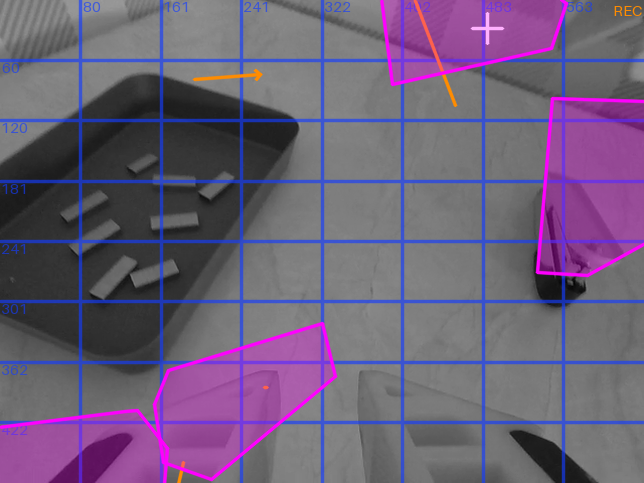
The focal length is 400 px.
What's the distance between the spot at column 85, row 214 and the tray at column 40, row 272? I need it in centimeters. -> 5.6 cm
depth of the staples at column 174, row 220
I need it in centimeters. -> 31.8 cm
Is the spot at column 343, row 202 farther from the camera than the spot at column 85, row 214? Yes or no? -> yes
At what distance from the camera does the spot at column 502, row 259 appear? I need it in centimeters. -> 35.4 cm
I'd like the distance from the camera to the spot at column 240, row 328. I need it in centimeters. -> 27.9 cm
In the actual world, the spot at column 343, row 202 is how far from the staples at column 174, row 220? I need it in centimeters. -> 15.2 cm
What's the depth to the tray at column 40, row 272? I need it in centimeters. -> 28.2 cm
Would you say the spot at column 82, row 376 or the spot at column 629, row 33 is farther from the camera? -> the spot at column 629, row 33
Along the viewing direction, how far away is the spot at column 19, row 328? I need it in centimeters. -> 23.6 cm
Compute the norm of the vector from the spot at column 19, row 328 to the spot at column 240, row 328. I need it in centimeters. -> 13.3 cm
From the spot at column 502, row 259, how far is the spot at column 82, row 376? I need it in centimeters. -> 34.0 cm
